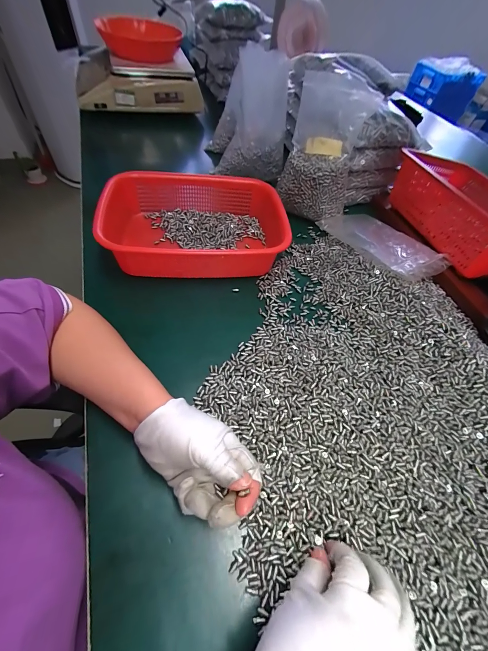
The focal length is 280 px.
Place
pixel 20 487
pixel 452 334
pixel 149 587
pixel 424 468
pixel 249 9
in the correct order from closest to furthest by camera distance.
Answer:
pixel 20 487, pixel 149 587, pixel 424 468, pixel 452 334, pixel 249 9

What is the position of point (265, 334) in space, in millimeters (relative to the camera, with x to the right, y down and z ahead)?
(31, 13, 396)

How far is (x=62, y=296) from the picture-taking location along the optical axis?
304 millimetres

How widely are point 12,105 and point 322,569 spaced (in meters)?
2.185

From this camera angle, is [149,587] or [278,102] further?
[278,102]

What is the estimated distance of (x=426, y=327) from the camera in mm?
392

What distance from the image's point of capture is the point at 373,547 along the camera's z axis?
26.3 centimetres

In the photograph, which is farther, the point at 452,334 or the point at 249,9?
the point at 249,9

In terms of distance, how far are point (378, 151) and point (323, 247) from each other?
0.231m

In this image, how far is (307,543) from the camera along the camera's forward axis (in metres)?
0.258

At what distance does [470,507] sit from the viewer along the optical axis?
0.286 metres

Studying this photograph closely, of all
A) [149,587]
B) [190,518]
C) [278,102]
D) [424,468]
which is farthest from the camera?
[278,102]

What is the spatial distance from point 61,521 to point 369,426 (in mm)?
319

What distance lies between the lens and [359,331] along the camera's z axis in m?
0.417

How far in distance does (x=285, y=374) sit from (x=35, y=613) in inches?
11.42

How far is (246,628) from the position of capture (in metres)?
0.227

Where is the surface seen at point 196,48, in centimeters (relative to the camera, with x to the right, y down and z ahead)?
(-17.0, -98.7, 98.6)

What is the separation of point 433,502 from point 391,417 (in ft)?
0.287

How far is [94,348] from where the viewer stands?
29.1 centimetres

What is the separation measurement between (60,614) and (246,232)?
0.514 m

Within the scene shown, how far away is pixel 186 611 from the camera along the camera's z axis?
228 millimetres

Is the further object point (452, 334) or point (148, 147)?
point (148, 147)

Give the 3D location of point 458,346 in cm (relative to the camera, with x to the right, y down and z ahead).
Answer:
(28.4, 2.8, 36.6)
